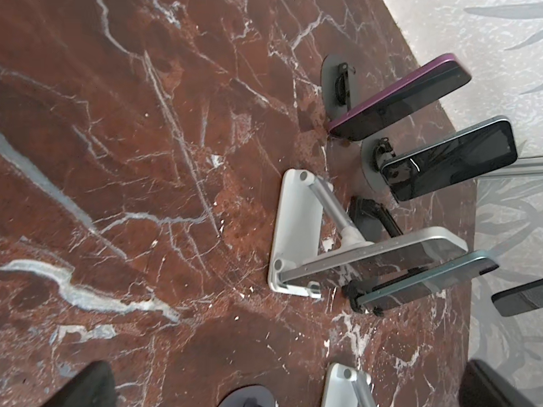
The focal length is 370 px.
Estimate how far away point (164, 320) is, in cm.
25.7
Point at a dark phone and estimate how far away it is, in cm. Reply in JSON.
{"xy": [479, 149], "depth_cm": 41.8}
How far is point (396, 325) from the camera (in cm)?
52.7
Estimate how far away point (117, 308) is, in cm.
23.3
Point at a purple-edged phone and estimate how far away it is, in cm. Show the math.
Location: (443, 74)
Edge pixels: (335, 136), (461, 65)
Size in pixels = √((461 − 335)² + (136 − 65)²) = 145 px
True size ≈ 14.5 cm
Depth = focal length × true size / size in pixels = 370 × 14.5 / 145 = 37.0 cm
